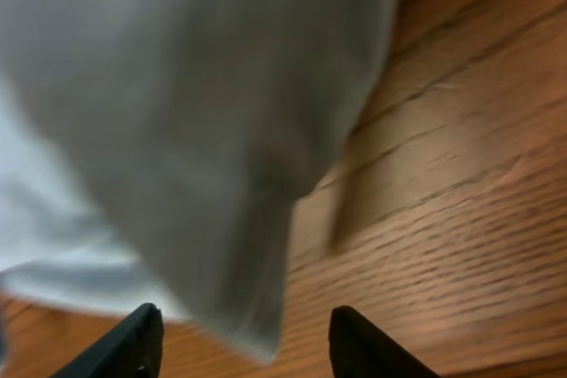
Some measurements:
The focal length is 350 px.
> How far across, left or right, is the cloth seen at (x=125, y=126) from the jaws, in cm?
2.8 cm to the left, roughly.
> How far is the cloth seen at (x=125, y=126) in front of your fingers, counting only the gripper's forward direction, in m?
It's 0.012 m.
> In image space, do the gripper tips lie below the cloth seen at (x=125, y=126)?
Yes.
